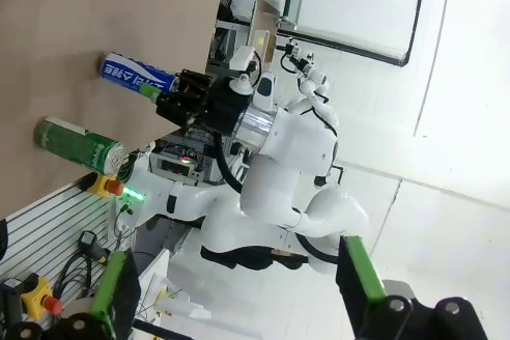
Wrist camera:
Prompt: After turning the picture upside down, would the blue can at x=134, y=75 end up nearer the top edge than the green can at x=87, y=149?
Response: No.

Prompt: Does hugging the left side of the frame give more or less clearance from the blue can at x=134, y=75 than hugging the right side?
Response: Less.

